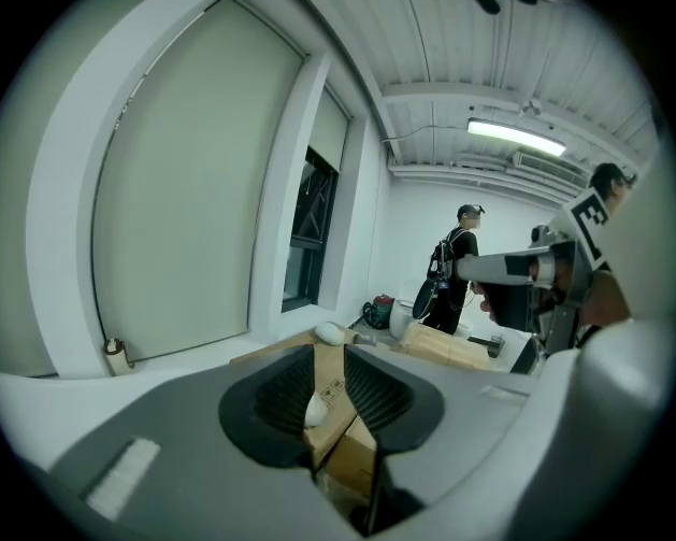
For this photo, is the box at (338,373) or the spot at (379,259) closer to the camera? Reply in plain English. The box at (338,373), by the look of it.
Could you estimate how far the spot at (339,184) is from the camera (centimeters)? Reply in plain English. 160.0 cm or so.
Of the spot at (203,298) and the spot at (321,236), which has the smaller depth? Reply in plain English. The nearer one is the spot at (203,298).
What depth does the camera see the spot at (472,265) at (centimeters)? Reply in plain English. Maybe 15.1 cm.
Depth of the spot at (229,210) from the viewer (centimeters)? Reply in plain English. Maybe 71.6 cm.
Tell me the distance from the camera to the spot at (452,364). Report lengths in centimeters. Reply in plain English. Approximately 67.0 cm.
Please estimate how far the box at (338,373) lies from the spot at (452,364). Report lengths in centimeters. Reply in plain English. Approximately 58.5 cm.
